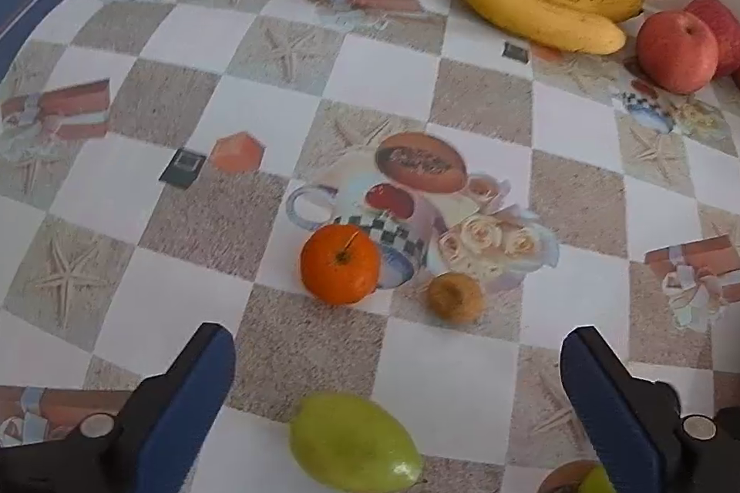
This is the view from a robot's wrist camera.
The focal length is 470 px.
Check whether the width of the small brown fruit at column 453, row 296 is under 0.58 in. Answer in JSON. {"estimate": false}
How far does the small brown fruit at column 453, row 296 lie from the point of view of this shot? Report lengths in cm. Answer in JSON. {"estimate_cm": 20.9}
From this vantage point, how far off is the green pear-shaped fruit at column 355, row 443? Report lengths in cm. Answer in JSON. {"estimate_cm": 15.6}
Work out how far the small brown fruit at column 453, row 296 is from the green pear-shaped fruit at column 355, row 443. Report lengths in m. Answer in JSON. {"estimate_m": 0.080}
